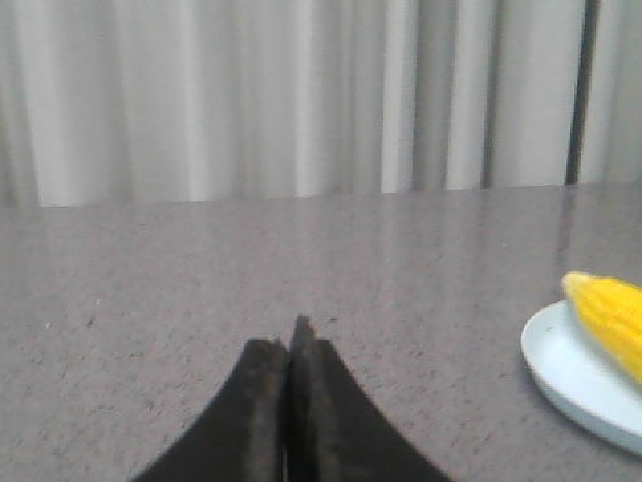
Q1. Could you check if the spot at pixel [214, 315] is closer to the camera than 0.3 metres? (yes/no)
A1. no

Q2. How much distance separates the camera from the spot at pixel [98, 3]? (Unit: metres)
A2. 0.718 metres

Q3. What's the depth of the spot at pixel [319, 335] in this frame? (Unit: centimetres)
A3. 47.0 centimetres

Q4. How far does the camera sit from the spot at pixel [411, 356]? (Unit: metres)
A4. 0.444 metres

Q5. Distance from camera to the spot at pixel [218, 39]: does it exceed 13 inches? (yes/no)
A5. yes

